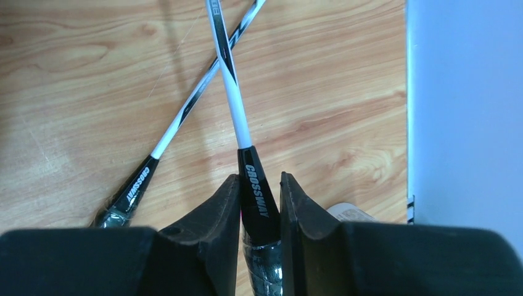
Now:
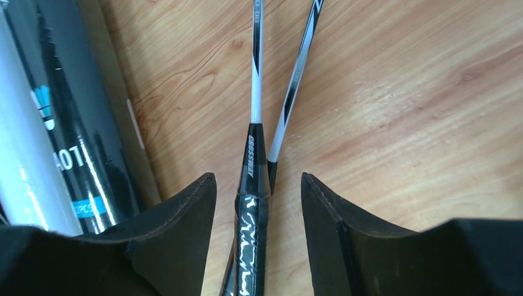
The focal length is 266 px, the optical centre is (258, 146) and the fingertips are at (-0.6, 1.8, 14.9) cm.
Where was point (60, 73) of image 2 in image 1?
out of view
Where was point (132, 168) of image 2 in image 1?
out of view
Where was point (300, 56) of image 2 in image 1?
[209, 71]
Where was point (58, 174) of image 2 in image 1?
out of view
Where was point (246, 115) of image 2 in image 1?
[135, 104]
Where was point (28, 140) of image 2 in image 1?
out of view
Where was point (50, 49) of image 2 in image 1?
out of view
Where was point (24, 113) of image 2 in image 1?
out of view
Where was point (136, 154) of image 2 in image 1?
out of view
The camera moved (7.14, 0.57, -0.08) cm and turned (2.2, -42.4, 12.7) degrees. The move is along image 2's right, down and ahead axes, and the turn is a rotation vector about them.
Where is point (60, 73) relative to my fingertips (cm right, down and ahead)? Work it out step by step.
Same point in image 1: out of view, so can't triangulate
Depth: about 18.4 cm
Right of the camera: about -14.0 cm
Down from the camera: about -5.1 cm
From the fingertips = (right, down, depth) - fingertips = (-14.0, -5.1, 18.4) - (-0.6, 1.8, 14.9) = (-13.4, -6.9, 3.5) cm
Would closing now pinch that exact spot? no
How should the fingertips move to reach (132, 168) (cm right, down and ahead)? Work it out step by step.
Same point in image 1: out of view, so can't triangulate
Depth: about 21.0 cm
Right of the camera = (x - centre x) * depth / focal length = (132 - 258) * 21.0 / 266 = -9.9 cm
Down from the camera = (y - centre y) * depth / focal length = (168 - 146) * 21.0 / 266 = 1.7 cm
From the fingertips = (right, down, depth) - fingertips = (-9.9, 1.7, 21.0) - (-0.6, 1.8, 14.9) = (-9.3, -0.1, 6.1) cm
Would closing now pinch that exact spot? no
